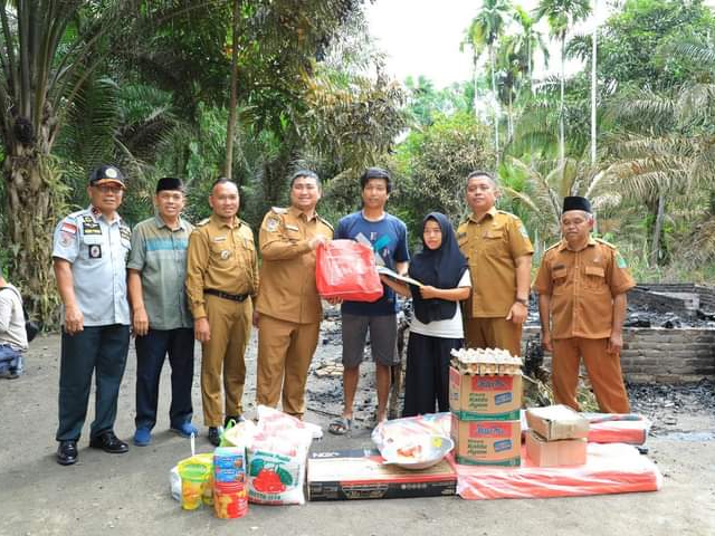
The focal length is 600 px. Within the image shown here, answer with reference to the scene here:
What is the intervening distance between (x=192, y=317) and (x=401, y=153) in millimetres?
19493

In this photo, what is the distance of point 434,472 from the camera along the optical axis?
129 inches

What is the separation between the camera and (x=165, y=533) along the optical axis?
284 cm

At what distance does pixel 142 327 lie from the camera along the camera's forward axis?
3763mm

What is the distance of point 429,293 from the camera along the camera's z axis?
3812 mm

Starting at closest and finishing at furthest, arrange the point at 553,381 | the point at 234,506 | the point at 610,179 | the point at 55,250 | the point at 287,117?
the point at 234,506, the point at 55,250, the point at 553,381, the point at 287,117, the point at 610,179

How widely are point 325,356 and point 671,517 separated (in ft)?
16.5

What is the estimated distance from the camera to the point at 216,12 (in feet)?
25.6

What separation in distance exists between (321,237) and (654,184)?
14.4 m

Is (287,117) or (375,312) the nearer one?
(375,312)

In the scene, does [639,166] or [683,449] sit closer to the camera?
[683,449]

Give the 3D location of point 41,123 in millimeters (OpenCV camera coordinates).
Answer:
(-4061, -1861, 7567)

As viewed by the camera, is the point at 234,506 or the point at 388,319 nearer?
the point at 234,506

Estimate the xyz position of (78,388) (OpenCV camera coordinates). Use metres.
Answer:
(-1.73, 0.74, 3.65)

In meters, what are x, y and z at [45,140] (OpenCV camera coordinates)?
(-4.06, -1.66, 7.65)

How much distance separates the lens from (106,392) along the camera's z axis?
12.4 ft

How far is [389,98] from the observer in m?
9.34

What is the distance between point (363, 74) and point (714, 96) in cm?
1022

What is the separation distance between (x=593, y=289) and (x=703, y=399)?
118 inches

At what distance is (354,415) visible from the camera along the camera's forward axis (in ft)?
16.0

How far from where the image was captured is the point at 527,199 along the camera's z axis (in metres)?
14.8

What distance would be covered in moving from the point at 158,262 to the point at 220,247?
0.42m

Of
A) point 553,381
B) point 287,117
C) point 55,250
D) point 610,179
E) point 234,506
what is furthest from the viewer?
point 610,179
